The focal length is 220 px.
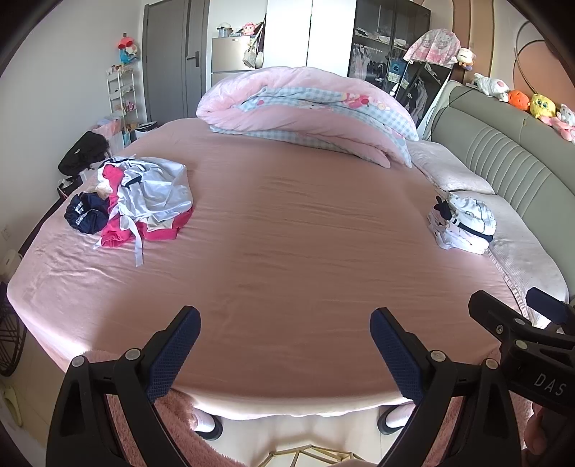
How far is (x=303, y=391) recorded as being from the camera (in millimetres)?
253

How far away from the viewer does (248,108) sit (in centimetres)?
77.2

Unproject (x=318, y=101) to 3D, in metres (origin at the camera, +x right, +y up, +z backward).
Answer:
(0.138, 0.571, -0.745)

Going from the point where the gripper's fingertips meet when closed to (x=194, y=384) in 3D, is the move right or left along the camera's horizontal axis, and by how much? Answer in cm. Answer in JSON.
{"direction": "left", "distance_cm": 12.3}

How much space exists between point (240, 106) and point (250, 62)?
4.162ft

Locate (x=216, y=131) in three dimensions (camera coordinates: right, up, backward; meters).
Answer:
(-0.322, 0.542, -0.930)

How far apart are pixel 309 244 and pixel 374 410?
61.6 centimetres

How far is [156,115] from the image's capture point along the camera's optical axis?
7.195 ft

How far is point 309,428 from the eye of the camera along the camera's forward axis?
0.514m

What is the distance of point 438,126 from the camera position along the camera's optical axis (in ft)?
3.678

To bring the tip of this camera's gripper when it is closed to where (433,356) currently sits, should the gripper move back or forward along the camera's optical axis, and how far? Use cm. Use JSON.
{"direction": "back", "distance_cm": 6.4}

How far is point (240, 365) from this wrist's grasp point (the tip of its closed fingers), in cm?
20.3

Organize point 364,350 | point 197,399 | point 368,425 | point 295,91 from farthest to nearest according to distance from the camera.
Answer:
point 295,91
point 368,425
point 364,350
point 197,399

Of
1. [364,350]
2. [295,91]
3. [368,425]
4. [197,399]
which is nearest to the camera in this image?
[197,399]

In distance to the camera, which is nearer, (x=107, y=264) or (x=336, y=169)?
(x=107, y=264)

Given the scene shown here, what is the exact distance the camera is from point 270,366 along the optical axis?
27.6 centimetres

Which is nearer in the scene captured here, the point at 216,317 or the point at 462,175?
the point at 216,317

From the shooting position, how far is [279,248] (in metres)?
0.443

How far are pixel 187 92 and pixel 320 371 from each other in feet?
9.659

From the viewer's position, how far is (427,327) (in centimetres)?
32.7

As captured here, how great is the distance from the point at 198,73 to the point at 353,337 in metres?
2.863

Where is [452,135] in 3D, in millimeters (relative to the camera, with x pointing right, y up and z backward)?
(1090, 708, -1000)

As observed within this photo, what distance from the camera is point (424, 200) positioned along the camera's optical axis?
26.31 inches

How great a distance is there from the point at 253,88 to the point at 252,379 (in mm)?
911

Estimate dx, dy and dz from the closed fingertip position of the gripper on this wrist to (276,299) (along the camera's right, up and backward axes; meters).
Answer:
(-0.012, -0.054, -0.227)

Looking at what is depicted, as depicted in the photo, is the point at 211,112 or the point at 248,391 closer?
the point at 248,391

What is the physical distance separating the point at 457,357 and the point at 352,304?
0.244 m
